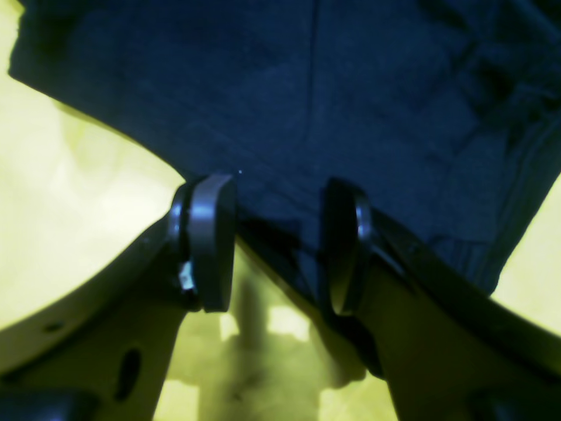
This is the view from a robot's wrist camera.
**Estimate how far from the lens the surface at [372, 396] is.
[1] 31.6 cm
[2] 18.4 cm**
2

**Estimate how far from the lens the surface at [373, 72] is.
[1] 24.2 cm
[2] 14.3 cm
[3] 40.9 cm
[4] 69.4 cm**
2

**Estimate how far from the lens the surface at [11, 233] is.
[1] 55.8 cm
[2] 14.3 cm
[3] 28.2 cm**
2

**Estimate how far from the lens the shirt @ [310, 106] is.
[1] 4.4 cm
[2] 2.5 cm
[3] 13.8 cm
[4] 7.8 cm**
3

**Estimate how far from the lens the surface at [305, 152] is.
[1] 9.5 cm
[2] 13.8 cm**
2

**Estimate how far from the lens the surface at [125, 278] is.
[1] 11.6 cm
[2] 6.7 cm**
2

